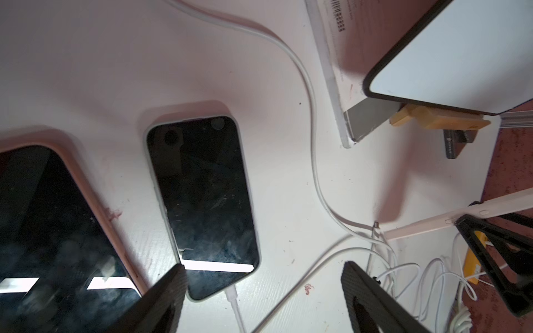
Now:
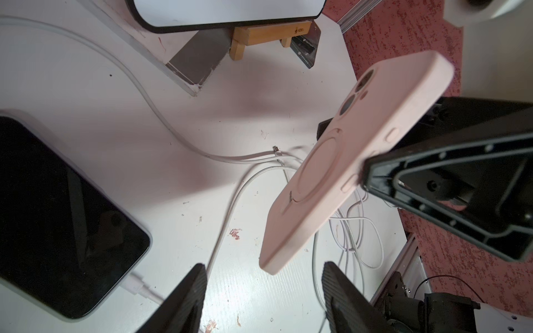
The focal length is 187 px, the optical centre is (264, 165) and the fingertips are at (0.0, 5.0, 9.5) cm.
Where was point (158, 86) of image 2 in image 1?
[325, 127]
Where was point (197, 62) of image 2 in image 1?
[366, 119]
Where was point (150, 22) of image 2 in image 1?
[371, 87]
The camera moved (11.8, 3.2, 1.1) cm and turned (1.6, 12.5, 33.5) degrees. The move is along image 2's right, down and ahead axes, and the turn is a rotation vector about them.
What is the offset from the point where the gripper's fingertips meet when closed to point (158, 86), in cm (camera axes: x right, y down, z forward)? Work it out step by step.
Same point in image 1: (325, 127)
Lens distortion: small
With the camera's turn undone = (325, 127) rotated by (-1.6, -12.5, -33.5) degrees = (256, 118)
Shift in x = 256 - 158 = 98 px
Pixels from centre = 256 - 264 = -8 px
Depth = (focal length * move right - pixels from centre * move ahead) / shift = (187 * 11.8 - (-8) * 1.1) / 98 = (2206.6 - (-8.8)) / 98 = 2215.4 / 98 = 22.6 cm
Right of the camera ≈ -12.7 cm
Down from the camera ≈ -8.9 cm
Offset = (right, down, depth) - fingertips = (-12.7, -8.9, 22.6) - (0.0, 5.0, 9.5) = (-12.7, -13.9, 13.1) cm
Would the fingertips close on that exact spot? no
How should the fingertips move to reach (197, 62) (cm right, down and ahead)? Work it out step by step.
Same point in image 1: (366, 119)
Lens distortion: small
With the camera's turn undone = (366, 119) rotated by (-1.6, -12.5, -33.5) degrees = (283, 94)
Shift in x = 283 - 197 = 86 px
Pixels from centre = 283 - 264 = 19 px
Depth = (focal length * move right - pixels from centre * move ahead) / shift = (187 * 11.8 - 19 * 1.1) / 86 = (2206.6 - 20.9) / 86 = 2185.7 / 86 = 25.4 cm
Right of the camera ≈ -9.1 cm
Down from the camera ≈ -13.0 cm
Offset = (right, down, depth) - fingertips = (-9.1, -13.0, 25.4) - (0.0, 5.0, 9.5) = (-9.1, -18.0, 15.9) cm
Would the fingertips close on that exact spot? no
